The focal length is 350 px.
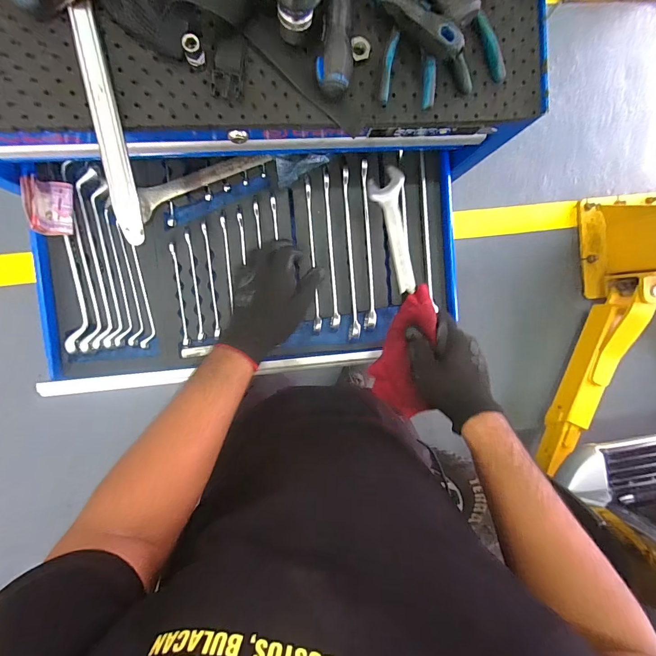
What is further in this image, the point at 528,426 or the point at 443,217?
the point at 528,426

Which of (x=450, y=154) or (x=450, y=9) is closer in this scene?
(x=450, y=9)

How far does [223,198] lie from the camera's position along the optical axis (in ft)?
1.71

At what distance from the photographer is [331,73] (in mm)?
338

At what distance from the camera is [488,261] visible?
4.598ft

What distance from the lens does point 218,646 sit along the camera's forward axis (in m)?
0.17

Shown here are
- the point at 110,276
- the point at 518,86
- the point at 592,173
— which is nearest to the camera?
the point at 518,86

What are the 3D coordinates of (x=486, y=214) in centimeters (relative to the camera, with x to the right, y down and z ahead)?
(61.5, -44.0, 136.0)

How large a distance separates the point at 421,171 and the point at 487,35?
18.3cm

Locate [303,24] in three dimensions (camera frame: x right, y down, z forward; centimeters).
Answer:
(-2.3, -28.6, 33.1)

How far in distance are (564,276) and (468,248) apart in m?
0.39

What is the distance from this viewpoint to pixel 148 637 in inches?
7.02

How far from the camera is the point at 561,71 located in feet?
4.69

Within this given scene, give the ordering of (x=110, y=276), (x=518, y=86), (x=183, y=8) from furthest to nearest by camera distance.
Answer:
1. (x=110, y=276)
2. (x=518, y=86)
3. (x=183, y=8)

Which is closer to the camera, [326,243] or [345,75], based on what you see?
[345,75]

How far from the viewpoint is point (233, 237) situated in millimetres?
513

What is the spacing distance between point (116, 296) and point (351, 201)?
368mm

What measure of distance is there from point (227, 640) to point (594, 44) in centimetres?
215.9

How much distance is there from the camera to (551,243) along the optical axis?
1.37 meters

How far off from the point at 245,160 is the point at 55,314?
1.124 feet

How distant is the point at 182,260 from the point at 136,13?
0.878ft

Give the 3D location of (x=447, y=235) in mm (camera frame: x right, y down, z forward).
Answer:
(183, -141, 537)

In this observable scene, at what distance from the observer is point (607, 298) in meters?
1.35
